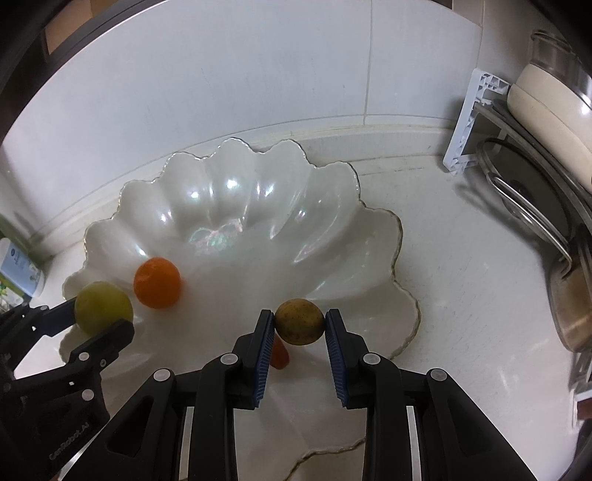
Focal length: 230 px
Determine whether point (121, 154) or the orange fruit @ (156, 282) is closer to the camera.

The orange fruit @ (156, 282)

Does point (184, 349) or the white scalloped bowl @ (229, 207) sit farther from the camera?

The white scalloped bowl @ (229, 207)

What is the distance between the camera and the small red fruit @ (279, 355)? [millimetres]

147 millimeters

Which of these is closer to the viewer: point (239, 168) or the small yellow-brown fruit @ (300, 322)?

The small yellow-brown fruit @ (300, 322)

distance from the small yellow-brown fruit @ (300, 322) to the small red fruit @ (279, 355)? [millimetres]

51 millimeters

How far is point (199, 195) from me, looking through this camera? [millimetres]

218 millimeters

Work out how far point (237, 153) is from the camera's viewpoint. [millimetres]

205 millimeters

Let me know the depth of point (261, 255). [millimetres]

205 millimeters

